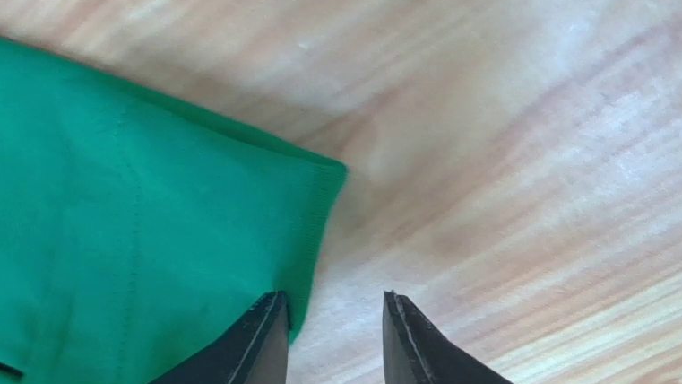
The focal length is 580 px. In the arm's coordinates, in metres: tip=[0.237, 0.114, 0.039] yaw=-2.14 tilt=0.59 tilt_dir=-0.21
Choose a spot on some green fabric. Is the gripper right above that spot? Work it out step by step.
Green fabric: pixel (38, 223)
Spot straight below the gripper: (354, 271)
Gap right in the image: about -0.105 m
Gap up in the image: about 0.010 m
Image right, in the arm's axes = (cos(yaw), sin(yaw)) = (cos(-2.14), sin(-2.14)) = (-0.539, -0.842)
Image up, in the arm's axes = (-sin(yaw), cos(yaw)) = (0.842, -0.539)
Move = gap right * image right + gap up * image up = -0.105 * (-0.539, -0.842) + 0.010 * (0.842, -0.539) = (0.065, 0.083) m
New position = tip + move = (0.237, 0.114) + (0.065, 0.083) = (0.302, 0.197) m
Length of the move = sqrt(0.065^2 + 0.083^2) = 0.105 m
Lined up (within 0.02 m)? 0.105 >= 0.02, so no
